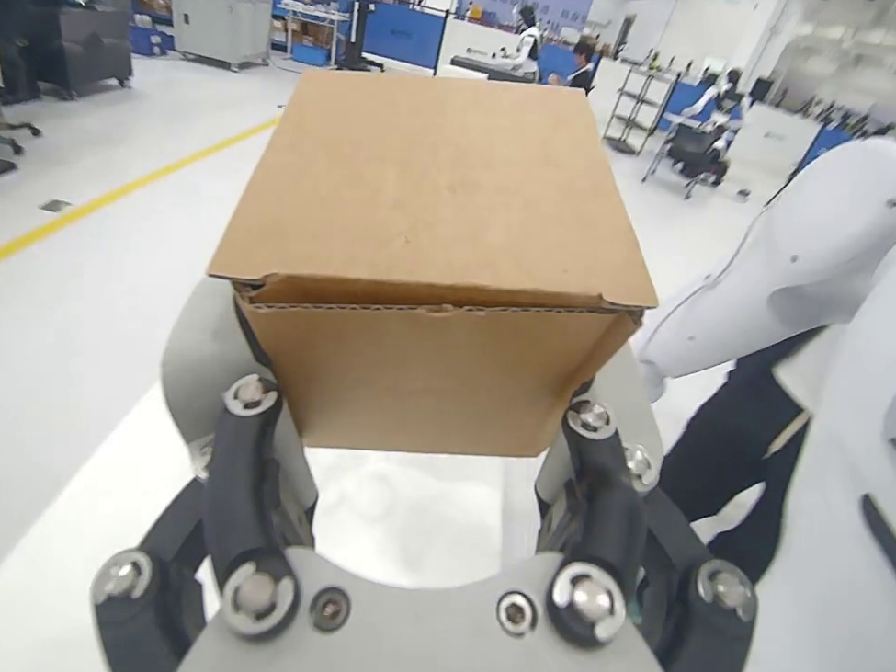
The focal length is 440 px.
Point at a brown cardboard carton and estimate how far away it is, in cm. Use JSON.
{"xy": [430, 253], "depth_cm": 8.2}
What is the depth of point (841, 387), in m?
0.213
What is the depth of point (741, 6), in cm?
595.9
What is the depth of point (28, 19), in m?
3.062
